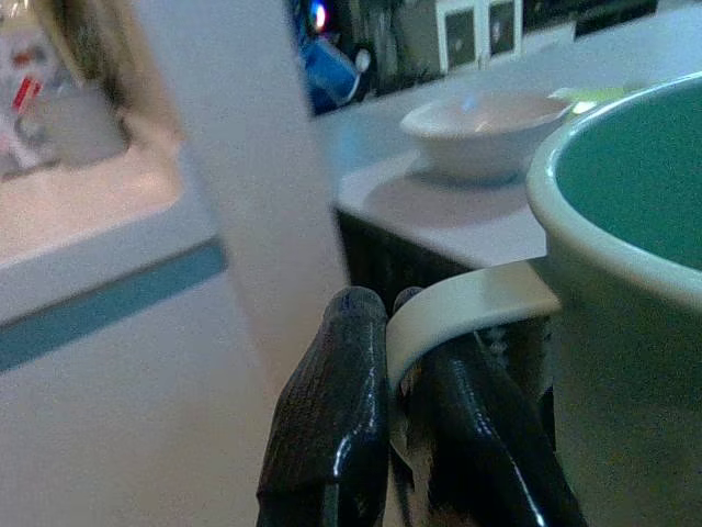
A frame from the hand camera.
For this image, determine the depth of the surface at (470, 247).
37.5 cm

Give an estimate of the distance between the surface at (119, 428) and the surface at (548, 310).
40.7 cm

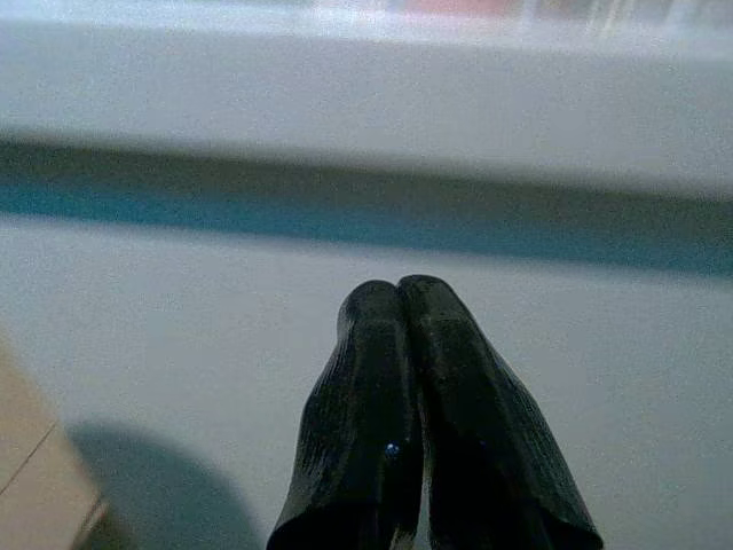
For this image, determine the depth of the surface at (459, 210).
15.3 cm

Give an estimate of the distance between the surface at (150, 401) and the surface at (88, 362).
3.9 cm

